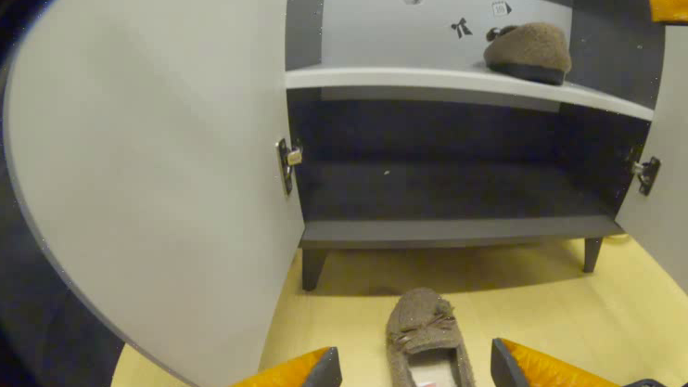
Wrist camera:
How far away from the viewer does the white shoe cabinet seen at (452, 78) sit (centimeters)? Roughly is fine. 24
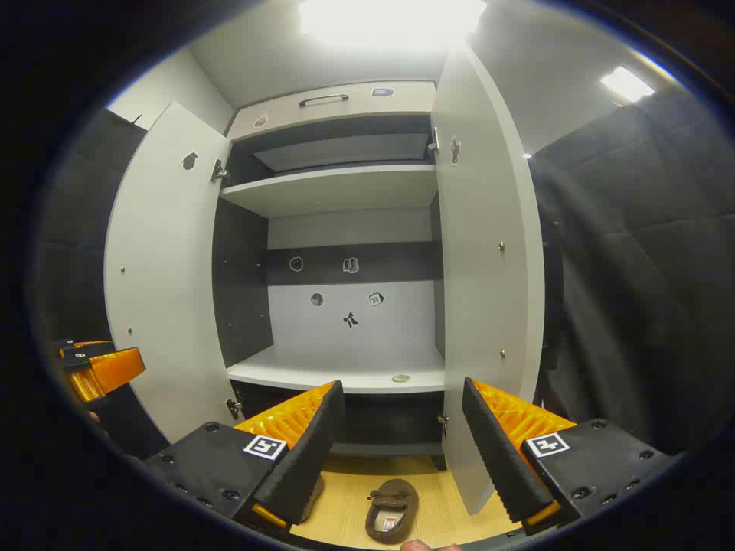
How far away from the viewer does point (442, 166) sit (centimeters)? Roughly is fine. 35
